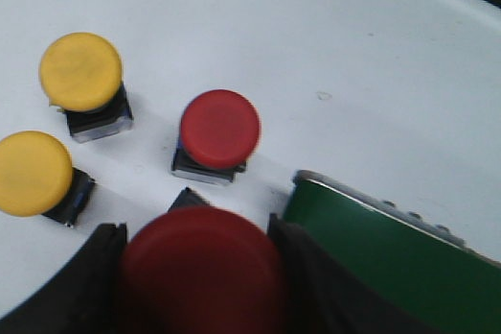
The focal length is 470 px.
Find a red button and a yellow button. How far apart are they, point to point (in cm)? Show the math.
Red button: at (220, 125), depth ≈ 21.8 cm
Yellow button: at (27, 178), depth ≈ 20.5 cm
Difference in the image plane ≈ 8.8 cm
Depth difference = 21.8 - 20.5 = 1.3 cm
Distance = √(difference in the image plane² + depth difference²) = √(8.8² + 1.3²) = 8.9 cm
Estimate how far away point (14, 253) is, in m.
0.27
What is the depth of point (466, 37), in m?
0.32
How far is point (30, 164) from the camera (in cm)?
20.6
